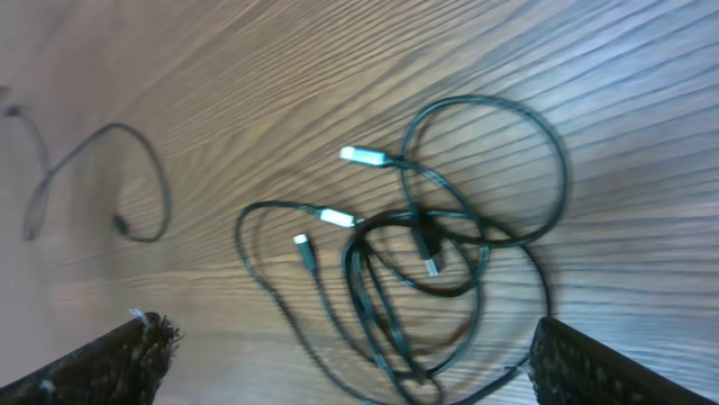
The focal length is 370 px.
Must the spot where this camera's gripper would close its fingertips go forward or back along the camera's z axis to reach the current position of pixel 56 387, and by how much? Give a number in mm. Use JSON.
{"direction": "back", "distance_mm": 35}

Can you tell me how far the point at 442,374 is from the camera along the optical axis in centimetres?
25.1

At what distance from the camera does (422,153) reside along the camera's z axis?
238mm

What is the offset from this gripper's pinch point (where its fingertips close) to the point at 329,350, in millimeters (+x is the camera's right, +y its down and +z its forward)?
(-22, 91, 213)

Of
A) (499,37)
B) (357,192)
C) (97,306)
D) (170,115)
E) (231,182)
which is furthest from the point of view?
(97,306)

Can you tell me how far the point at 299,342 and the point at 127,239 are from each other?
1.027 feet

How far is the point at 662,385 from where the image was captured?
2.42 inches

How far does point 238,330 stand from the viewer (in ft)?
1.231

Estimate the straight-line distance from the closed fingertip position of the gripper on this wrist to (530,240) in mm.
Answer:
142

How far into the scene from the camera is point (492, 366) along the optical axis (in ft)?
0.756

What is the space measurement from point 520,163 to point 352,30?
146 millimetres

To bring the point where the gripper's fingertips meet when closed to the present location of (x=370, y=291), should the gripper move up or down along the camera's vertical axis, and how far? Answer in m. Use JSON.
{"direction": "down", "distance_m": 0.034}

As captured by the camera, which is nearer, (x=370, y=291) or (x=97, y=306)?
(x=370, y=291)

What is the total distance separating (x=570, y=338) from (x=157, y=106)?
1.455 feet

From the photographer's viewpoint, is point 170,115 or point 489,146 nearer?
point 489,146

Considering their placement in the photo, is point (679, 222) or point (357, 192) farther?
point (357, 192)

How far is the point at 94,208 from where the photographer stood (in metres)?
0.536

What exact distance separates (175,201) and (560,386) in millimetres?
412

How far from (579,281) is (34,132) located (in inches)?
32.83

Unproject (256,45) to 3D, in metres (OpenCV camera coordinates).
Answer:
(-0.084, -0.131, 0.308)

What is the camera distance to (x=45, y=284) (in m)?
0.710

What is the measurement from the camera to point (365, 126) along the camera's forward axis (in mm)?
259

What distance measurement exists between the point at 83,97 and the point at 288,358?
1.527 ft

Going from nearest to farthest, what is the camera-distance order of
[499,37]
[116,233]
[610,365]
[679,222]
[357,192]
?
1. [610,365]
2. [679,222]
3. [499,37]
4. [357,192]
5. [116,233]

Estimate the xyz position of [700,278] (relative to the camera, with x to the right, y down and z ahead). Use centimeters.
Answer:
(16.1, 3.6, 16.9)

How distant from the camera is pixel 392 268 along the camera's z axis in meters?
0.259

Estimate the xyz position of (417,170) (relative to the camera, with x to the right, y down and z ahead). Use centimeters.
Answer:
(3.6, -1.8, 21.9)
